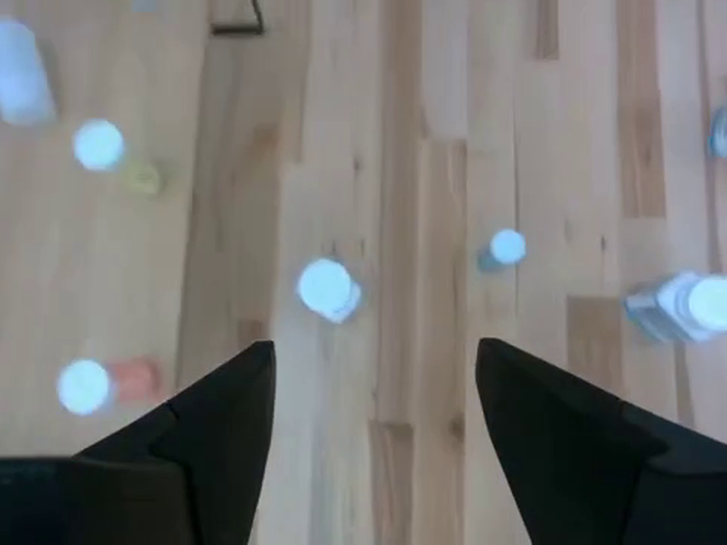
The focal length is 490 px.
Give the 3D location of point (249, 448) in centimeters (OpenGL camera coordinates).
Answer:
(-2.0, -3.0, -8.2)

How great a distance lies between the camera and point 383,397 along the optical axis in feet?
1.415

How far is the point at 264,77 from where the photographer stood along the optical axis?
0.480 metres

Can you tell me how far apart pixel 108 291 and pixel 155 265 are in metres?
0.034

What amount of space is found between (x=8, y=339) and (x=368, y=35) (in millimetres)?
408

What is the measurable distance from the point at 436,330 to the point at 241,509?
1.218ft

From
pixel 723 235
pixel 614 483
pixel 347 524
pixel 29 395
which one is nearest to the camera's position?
pixel 614 483

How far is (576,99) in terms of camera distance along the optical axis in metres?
0.473

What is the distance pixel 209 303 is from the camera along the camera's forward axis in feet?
1.460

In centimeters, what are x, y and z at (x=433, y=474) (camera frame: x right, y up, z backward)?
(5.9, -17.3, -42.1)

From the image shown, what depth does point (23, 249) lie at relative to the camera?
0.998ft

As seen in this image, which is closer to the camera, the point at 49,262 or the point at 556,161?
the point at 49,262

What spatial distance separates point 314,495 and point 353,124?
340 millimetres

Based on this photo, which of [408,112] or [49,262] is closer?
[49,262]

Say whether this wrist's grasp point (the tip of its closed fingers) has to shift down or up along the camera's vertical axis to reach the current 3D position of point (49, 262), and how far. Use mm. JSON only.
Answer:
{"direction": "up", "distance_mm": 27}

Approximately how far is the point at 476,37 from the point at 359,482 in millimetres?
429

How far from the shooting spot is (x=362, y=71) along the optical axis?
18.90 inches

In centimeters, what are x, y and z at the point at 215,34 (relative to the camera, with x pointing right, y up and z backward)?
(-15.0, 24.2, -48.8)

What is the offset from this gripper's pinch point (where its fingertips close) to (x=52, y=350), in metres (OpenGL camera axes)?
(-0.198, -0.029, -0.184)

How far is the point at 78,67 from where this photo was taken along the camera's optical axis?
324 millimetres

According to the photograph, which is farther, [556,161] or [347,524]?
[556,161]

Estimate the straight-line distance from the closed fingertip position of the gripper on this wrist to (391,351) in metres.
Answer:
0.332

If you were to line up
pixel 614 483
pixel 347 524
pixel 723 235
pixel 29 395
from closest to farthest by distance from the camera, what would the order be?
pixel 614 483, pixel 29 395, pixel 347 524, pixel 723 235

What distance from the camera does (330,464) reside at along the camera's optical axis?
422 millimetres

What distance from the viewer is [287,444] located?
0.425m

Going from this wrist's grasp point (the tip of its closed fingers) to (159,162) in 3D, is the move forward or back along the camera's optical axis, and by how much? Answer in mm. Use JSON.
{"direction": "forward", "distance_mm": 203}

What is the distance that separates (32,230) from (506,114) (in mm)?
406
